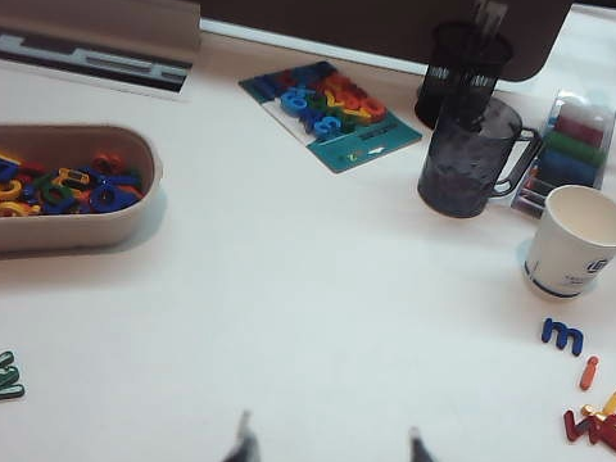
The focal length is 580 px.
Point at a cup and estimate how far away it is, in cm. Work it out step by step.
Location: (570, 218)
Edge pixels: (530, 281), (608, 198)
Apparent size = sqrt((608 - 530)**2 + (281 - 198)**2) = 114 px
True size ~ 9.7 cm
Distance from the camera = focal length * true size / apparent size = 580 * 9.7 / 114 = 49.4 cm
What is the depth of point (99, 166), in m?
0.494
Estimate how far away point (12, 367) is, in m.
0.370
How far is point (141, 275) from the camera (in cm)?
44.6
